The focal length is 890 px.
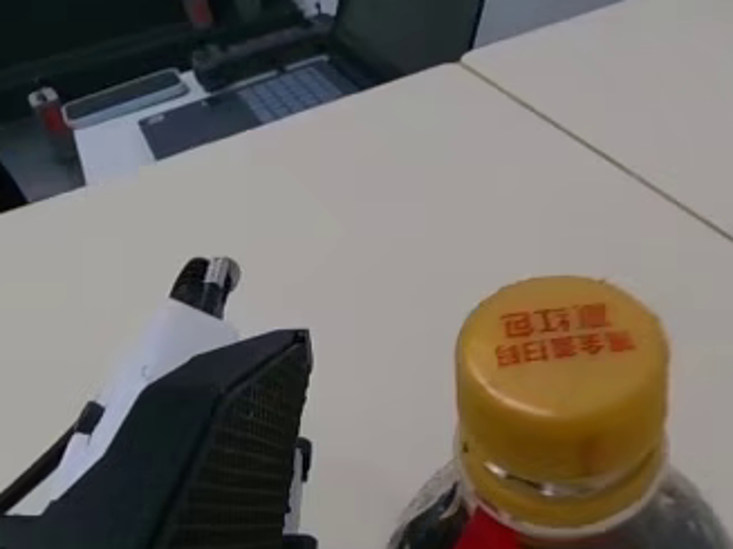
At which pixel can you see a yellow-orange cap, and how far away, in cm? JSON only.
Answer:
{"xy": [561, 364], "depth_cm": 10.1}

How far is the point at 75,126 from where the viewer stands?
1020mm

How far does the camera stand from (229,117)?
957 millimetres

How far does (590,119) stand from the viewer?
0.51m

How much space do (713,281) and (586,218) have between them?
3.23 inches

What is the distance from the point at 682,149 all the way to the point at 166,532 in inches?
17.49

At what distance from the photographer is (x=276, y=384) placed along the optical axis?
0.305 feet

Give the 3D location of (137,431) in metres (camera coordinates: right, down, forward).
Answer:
(-0.019, 0.013, 0.078)

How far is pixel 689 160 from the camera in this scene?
0.45 metres

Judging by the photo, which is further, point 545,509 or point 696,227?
point 696,227

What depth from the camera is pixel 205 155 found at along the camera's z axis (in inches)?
23.18

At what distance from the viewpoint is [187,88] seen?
1.03 m

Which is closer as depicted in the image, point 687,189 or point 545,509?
point 545,509

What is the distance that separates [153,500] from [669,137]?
0.46 metres

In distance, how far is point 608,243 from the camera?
40.8cm

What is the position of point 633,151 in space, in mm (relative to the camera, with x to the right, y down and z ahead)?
(148, -68, 471)

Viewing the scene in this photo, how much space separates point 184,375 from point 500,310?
0.135ft
